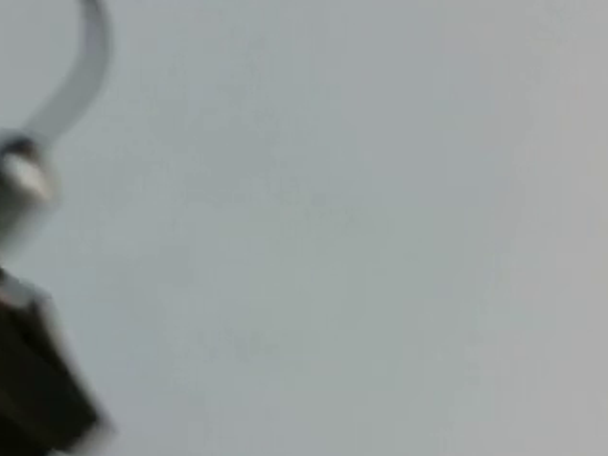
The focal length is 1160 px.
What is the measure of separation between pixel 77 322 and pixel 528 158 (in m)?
0.289

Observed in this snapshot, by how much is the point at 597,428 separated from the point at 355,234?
0.508 ft

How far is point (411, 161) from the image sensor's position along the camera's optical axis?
1.972 ft

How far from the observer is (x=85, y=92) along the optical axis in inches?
27.21

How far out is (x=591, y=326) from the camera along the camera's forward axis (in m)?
0.558

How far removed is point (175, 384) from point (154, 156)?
135mm

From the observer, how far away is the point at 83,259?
0.699 meters

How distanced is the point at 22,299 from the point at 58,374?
3.3cm

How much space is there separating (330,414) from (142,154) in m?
0.190

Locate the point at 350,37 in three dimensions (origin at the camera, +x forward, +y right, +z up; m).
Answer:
(0.620, 0.023, 0.098)

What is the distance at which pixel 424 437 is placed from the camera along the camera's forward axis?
0.600m

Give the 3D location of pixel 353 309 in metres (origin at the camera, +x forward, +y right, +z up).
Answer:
(0.621, 0.026, -0.043)

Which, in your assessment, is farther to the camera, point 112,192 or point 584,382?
point 112,192

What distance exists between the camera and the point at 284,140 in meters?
0.638

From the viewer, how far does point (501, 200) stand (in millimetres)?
578

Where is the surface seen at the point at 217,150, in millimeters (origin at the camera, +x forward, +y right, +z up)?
(659, -49, 44)

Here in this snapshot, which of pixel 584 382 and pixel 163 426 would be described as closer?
pixel 584 382

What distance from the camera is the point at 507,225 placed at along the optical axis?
1.893 ft

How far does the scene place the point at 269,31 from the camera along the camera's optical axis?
0.644m

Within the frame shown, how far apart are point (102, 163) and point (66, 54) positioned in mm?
69

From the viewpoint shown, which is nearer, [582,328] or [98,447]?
[582,328]
